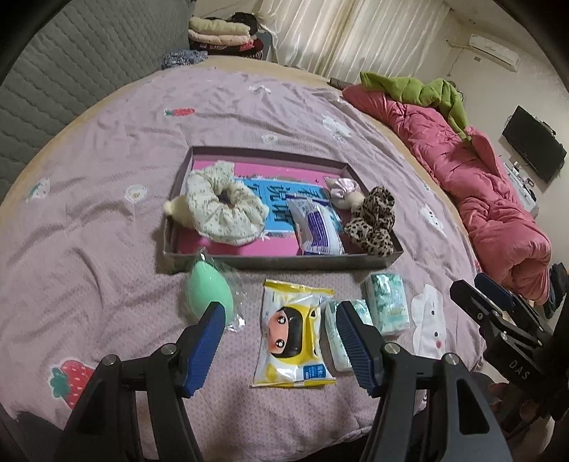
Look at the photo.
Of point <424, 204> and the leopard scrunchie at <373, 220>, the one in front from the camera's view is the leopard scrunchie at <373, 220>.
Of the lilac bedspread at <107, 149> and the shallow box at <280, 264>, the one in front from the camera's view is the shallow box.
Of the small pink scrunchie at <340, 188> and the yellow cartoon packet at <293, 334>, the one in front from the camera's view is the yellow cartoon packet.
Of point <436, 183> and point <416, 234>, the one in front from the camera's view is point <416, 234>.
Of the cream floral scrunchie at <224, 207> and point <196, 124>, the one in front from the camera's view is the cream floral scrunchie at <224, 207>.
Of point <400, 294> and point <127, 112>, the one in front from the camera's view is point <400, 294>.
Along the camera's viewing axis, point <191, 164> is 325 mm out.
